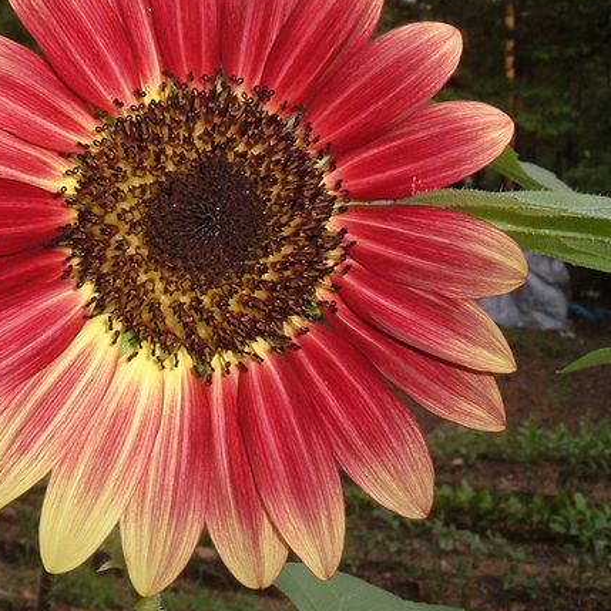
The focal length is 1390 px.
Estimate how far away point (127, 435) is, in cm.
29.0
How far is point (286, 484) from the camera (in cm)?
28.3
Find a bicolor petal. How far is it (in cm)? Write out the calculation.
Location: (170, 487)
Endpoints: (147, 593), (192, 373)
Apparent size = √((192 - 147)² + (593 - 373)²) = 225 px
True size ≈ 4.5 cm
Distance from the camera = focal length · true size / apparent size = 1390 · 4.5 / 225 = 27.8 cm
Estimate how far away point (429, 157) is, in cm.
28.0
